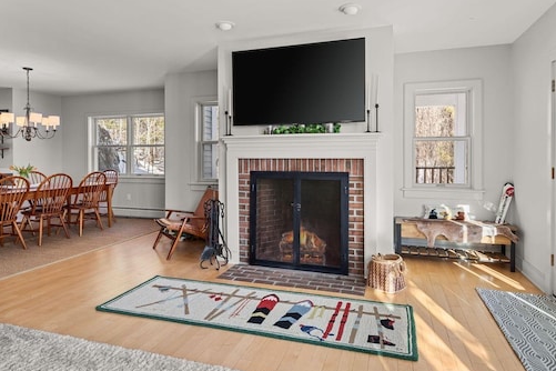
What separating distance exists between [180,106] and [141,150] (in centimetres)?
198

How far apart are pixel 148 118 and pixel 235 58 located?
3814 mm

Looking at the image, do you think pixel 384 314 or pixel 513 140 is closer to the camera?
pixel 384 314

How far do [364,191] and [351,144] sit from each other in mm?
474

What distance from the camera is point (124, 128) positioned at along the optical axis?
24.7 ft

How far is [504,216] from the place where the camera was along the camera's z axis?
4.18 meters

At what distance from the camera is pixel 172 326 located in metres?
2.59

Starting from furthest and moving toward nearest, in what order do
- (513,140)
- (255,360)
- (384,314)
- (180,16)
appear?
(513,140) → (180,16) → (384,314) → (255,360)

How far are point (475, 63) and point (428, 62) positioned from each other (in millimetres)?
512

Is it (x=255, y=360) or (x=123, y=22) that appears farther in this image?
(x=123, y=22)

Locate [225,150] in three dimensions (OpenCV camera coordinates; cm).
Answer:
(-58, -39, 424)

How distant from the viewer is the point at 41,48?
459cm

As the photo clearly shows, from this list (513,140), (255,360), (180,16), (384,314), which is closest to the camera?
(255,360)

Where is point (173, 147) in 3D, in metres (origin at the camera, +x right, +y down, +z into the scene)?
(-1.65, -0.60, 5.97)

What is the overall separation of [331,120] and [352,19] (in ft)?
3.11

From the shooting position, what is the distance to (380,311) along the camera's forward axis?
2829 millimetres

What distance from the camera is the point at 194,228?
458 centimetres

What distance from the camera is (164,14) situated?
3556mm

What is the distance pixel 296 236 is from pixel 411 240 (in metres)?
1.67

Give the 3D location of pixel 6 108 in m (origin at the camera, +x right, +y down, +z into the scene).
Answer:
(-5.09, -1.44, 7.13)

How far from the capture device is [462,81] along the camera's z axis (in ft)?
14.5

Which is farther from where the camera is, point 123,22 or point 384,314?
point 123,22

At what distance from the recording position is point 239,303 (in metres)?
2.98
